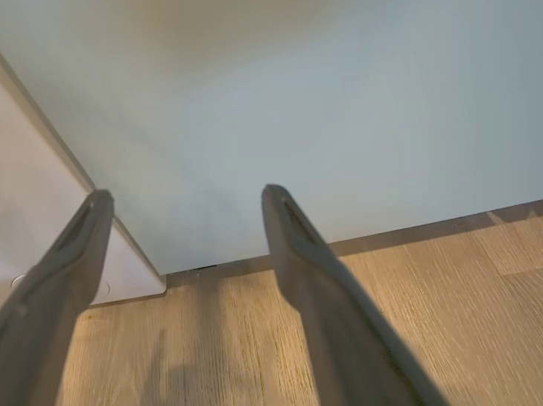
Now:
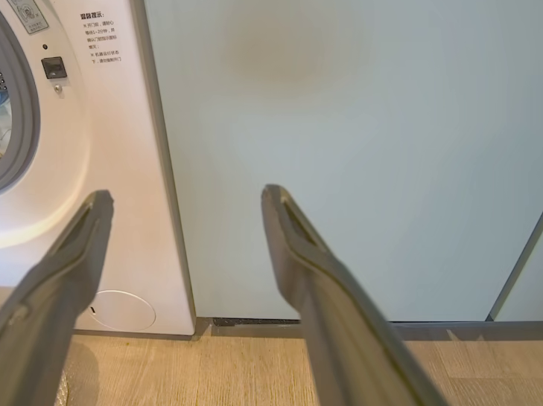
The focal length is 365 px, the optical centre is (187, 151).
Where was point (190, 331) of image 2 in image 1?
[160, 289]
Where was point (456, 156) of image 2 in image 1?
out of view
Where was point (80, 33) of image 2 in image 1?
out of view
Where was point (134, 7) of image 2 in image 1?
out of view
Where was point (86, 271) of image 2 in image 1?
on the gripper
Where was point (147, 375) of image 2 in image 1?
[118, 353]
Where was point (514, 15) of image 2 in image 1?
out of view
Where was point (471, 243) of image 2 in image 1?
out of view
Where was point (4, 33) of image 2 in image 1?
out of view
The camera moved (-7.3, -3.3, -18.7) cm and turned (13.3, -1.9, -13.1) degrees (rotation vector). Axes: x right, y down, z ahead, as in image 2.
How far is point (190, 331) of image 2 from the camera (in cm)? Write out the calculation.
Match in image 1: (160, 289)
Lens distortion: small
With the camera's turn undone = (160, 289) rotated by (-13.3, 1.9, 13.1) degrees = (125, 386)
Shift in x = 125 - 190 = -65 px
Pixels from centre = 125 - 187 = -62 px
Depth = (focal length * move right - pixels from centre * move ahead) / shift = (365 * (-7.3) - (-62) * (-18.7)) / (-65) = (-2664.5 - 1159.4) / (-65) = -3823.9 / (-65) = 58.8 cm
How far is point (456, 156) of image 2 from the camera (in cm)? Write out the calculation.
Match in image 1: out of view, so can't triangulate
Estimated depth: about 36.6 cm
